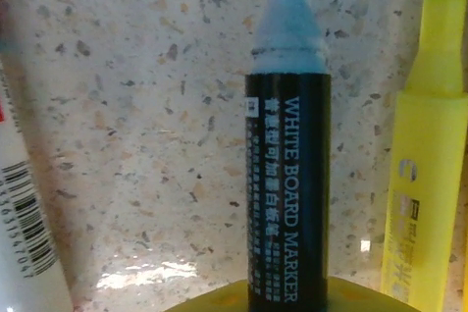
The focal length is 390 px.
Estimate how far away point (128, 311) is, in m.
0.103
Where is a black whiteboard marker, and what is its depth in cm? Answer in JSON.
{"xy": [287, 202], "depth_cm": 6.4}
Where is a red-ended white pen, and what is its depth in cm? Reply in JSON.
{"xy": [8, 212], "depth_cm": 7.9}
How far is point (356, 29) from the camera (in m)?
0.083
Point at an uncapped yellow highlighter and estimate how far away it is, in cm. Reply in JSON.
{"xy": [428, 173], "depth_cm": 8.0}
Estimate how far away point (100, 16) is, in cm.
8.0
